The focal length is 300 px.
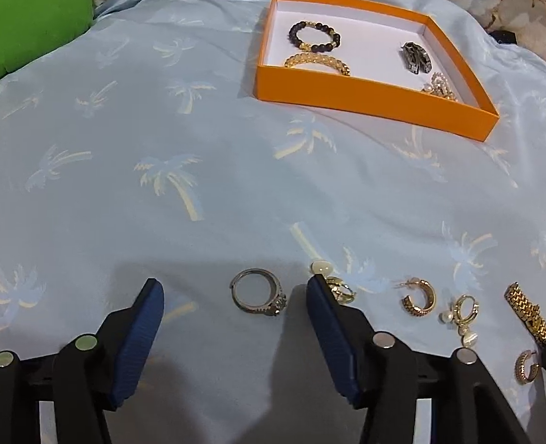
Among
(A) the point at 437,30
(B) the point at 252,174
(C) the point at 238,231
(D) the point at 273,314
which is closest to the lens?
(D) the point at 273,314

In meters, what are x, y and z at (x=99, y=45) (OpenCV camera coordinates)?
(-0.194, -0.203, 0.262)

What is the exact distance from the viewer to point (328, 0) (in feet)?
0.97

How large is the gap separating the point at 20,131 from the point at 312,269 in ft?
0.82

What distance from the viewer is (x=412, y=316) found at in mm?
124

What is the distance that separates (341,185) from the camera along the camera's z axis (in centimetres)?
16.7

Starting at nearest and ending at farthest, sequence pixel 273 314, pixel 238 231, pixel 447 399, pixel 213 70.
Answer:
pixel 447 399
pixel 273 314
pixel 238 231
pixel 213 70

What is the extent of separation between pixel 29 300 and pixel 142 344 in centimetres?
7.6

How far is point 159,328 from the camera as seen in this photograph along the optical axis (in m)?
0.11

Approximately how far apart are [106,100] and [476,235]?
285 mm

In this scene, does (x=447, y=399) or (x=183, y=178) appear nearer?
(x=447, y=399)

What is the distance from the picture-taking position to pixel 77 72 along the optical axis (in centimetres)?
23.3

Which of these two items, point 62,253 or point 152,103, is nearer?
point 62,253

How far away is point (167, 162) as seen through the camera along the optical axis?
0.17 m

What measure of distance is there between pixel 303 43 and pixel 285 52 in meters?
0.02

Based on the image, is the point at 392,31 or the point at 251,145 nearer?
the point at 251,145

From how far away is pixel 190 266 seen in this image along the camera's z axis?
130mm

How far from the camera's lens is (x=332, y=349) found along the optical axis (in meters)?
0.09

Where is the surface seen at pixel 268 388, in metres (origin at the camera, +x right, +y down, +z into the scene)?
(0.000, 0.063, 0.103)

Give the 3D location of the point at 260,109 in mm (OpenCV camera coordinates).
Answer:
(-8, -79, 203)

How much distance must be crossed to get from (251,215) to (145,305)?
71 mm

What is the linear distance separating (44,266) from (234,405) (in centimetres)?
11.2

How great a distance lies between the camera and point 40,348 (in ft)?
0.31
